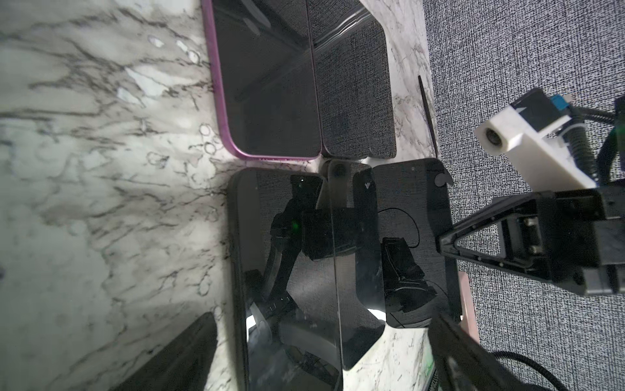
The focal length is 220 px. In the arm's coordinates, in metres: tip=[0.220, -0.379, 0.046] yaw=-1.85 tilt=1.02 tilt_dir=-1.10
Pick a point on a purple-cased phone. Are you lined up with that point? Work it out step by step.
Purple-cased phone: pixel (265, 91)
Going straight down, the gripper lands at: (274, 312)
Error right in the picture: about -0.010 m
Error up in the picture: about 0.112 m
Picture right, in the arm's axes = (cos(yaw), sin(yaw)) = (cos(-1.85), sin(-1.85)) = (-0.276, -0.961)
Picture up, in the arm's axes = (-sin(yaw), cos(yaw)) = (0.961, -0.276)
Move = error right * picture right + error up * picture up = -0.010 * (-0.276, -0.961) + 0.112 * (0.961, -0.276) = (0.110, -0.021) m
Goal = tip + move = (0.220, -0.379) + (0.110, -0.021) = (0.330, -0.400) m
Distance to move = sqrt(0.110^2 + (-0.021)^2) = 0.112 m
Lined up (within 0.02 m)? 0.112 >= 0.02, so no
